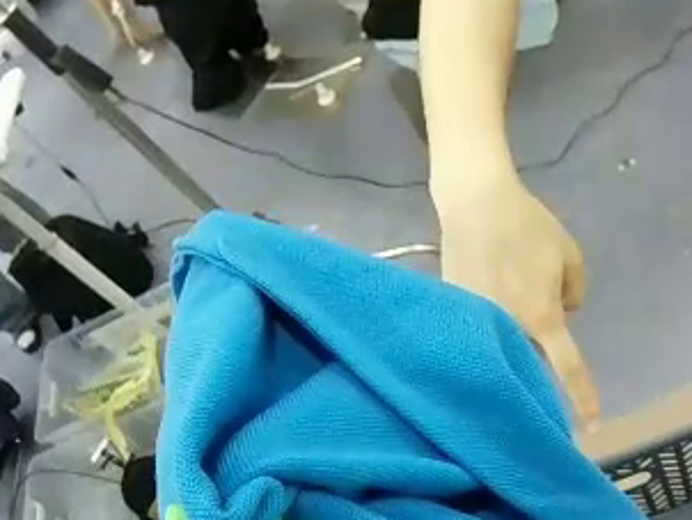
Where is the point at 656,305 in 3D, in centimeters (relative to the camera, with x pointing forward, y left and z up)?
(170.3, -66.8, -9.1)

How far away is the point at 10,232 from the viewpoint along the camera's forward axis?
2.378 m

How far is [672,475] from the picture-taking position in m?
0.584

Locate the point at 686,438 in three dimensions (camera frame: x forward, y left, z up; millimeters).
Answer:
(547, -243, -122)

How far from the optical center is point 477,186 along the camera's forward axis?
0.463 metres

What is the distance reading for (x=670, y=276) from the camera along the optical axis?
1723 mm

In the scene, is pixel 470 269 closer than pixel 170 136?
Yes

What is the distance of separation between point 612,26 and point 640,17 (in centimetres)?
8.5

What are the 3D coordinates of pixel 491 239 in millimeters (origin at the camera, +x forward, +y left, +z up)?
(452, -80, 12)

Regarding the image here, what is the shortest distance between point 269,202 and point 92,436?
88.0cm

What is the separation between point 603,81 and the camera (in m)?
2.124

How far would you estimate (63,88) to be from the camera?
3796mm

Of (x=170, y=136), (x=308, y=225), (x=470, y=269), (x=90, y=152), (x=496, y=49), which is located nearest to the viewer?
(x=470, y=269)

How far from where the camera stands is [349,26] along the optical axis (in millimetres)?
2829

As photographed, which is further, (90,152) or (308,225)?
(90,152)

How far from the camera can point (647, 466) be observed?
0.568 metres

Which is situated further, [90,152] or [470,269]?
[90,152]

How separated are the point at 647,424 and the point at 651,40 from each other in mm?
1711

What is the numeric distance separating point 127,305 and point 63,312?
0.780 feet

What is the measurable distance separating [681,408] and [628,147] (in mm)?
1406

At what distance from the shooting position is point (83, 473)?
2.178 meters

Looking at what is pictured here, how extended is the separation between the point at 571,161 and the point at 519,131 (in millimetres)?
196

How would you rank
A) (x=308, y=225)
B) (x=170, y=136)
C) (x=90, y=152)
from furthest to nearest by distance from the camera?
(x=90, y=152)
(x=170, y=136)
(x=308, y=225)
